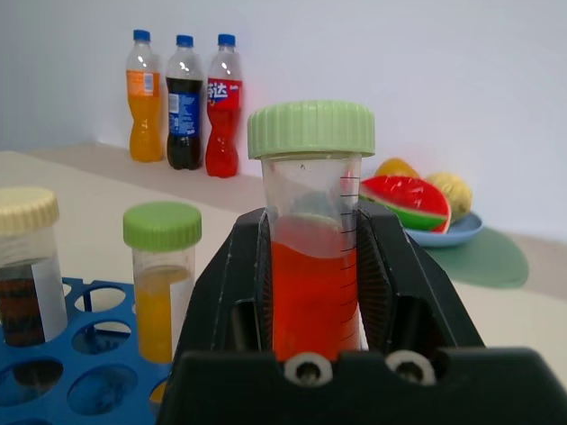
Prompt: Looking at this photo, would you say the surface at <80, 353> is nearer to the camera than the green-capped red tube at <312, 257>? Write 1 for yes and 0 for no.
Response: 0

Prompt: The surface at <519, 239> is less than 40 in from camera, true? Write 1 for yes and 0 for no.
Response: 1

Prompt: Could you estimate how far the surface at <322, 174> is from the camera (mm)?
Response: 85 mm.

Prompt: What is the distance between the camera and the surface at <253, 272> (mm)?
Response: 71 mm.

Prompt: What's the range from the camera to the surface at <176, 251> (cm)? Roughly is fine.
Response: 15 cm.

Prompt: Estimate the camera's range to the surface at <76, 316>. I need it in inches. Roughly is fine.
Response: 8 in.

